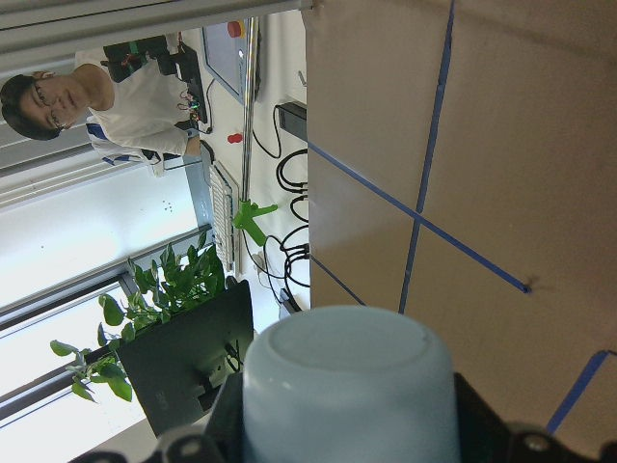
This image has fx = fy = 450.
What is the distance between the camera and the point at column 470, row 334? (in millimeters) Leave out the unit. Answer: 567
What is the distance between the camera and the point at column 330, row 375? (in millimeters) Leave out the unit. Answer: 100
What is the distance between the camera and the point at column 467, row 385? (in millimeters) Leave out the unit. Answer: 140
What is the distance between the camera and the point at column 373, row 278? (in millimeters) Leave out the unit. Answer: 708
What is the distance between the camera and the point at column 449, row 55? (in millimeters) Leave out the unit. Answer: 435
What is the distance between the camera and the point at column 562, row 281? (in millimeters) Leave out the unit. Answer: 428
